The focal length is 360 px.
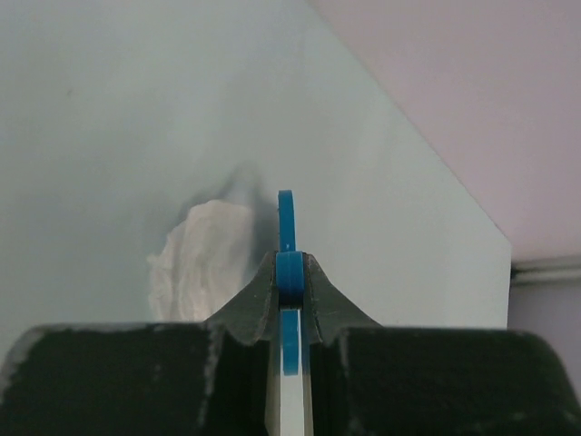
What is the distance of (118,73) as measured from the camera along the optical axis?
8.59 inches

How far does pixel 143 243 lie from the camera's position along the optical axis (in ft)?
0.671

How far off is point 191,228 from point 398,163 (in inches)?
9.89

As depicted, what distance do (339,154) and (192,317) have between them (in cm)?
19.6

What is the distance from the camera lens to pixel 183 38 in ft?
0.830

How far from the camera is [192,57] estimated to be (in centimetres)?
25.4

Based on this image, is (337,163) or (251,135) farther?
(337,163)

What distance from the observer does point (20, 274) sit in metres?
0.167

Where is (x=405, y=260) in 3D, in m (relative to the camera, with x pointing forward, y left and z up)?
(0.355, -0.116, -0.045)

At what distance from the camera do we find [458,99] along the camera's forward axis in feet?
1.203

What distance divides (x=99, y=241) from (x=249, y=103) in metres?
0.151

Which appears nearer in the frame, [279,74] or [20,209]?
[20,209]

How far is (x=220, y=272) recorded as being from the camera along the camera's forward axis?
0.230 meters

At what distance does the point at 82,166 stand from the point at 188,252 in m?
0.076

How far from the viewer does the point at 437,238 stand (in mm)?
399

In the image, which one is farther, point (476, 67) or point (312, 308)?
point (476, 67)

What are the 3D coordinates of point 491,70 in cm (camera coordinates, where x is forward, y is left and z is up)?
(33.0, -19.1, 13.8)

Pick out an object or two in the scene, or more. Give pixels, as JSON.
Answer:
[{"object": "thin blue handle", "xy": [287, 218]}]
